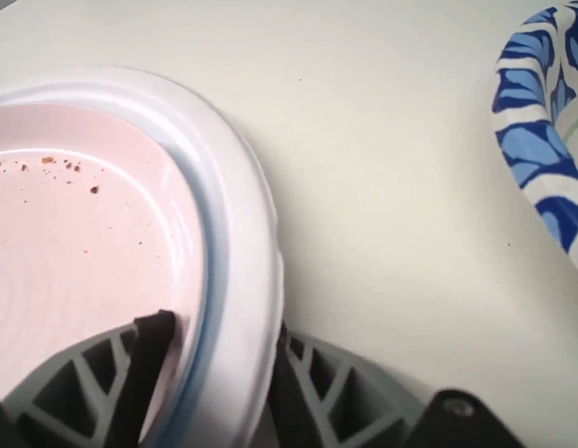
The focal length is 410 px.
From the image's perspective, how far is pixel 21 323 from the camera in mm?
129

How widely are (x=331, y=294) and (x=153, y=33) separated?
0.221 m

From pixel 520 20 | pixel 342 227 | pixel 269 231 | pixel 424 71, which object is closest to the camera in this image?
pixel 269 231

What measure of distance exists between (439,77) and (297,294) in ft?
0.424

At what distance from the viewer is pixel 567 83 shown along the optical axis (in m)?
0.150

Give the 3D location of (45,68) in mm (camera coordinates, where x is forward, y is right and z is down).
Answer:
(243, -163, -107)

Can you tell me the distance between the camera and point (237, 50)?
8.90 inches

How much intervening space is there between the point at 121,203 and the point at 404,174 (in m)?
0.110

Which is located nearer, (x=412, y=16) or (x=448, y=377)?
(x=448, y=377)

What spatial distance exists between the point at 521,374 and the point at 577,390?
1.7 centimetres

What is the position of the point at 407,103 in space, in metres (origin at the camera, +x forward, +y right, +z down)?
(0.183, 0.053, -0.053)

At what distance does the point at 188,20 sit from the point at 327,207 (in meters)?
0.188

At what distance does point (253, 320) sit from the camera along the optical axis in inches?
4.15

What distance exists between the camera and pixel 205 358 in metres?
0.100

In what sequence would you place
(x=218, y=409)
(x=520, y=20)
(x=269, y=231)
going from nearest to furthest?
(x=218, y=409)
(x=269, y=231)
(x=520, y=20)

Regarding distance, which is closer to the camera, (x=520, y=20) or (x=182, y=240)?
(x=182, y=240)

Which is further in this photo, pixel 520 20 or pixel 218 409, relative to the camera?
pixel 520 20

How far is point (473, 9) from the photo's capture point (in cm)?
23.2

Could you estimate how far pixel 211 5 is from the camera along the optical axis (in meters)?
0.269

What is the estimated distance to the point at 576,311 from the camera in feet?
0.391

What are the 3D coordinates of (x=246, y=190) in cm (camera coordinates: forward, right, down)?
(13.3, -1.3, -1.1)

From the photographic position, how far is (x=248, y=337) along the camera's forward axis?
0.102 meters

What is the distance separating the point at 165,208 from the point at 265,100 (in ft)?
0.264
